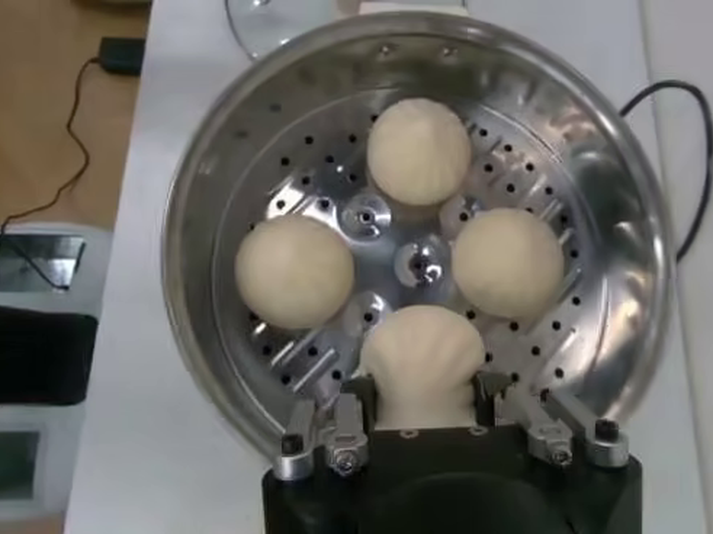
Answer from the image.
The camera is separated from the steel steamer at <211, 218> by 12.7 in.
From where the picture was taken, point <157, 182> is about 20.4 in away.
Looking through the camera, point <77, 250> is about 40.5 in away.
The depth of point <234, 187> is 13.6 in.
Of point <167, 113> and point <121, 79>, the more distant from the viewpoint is point <121, 79>.
